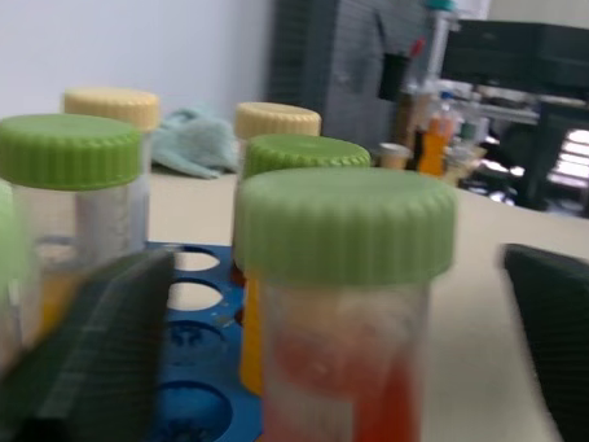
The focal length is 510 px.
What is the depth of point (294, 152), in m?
0.13
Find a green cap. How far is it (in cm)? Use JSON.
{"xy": [57, 152], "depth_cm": 11.3}
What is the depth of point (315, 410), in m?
0.08
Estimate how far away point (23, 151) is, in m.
0.11
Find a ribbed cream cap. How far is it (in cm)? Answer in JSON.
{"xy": [256, 118], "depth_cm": 19.1}
